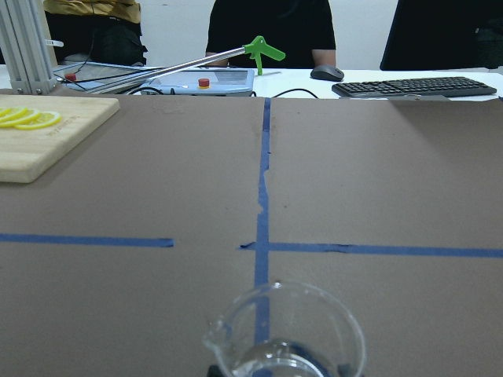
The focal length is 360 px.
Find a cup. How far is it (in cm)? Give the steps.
Pixel: (284, 329)
Opposite edges: (209, 329), (360, 329)
Span in the image = 360 - 209 = 151 px
Real span ≈ 9.3 cm
Depth = focal length · real span / span in the image = 360 · 9.3 / 151 = 22.2 cm
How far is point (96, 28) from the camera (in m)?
1.520
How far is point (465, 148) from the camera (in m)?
0.460
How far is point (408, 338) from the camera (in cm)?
22.0
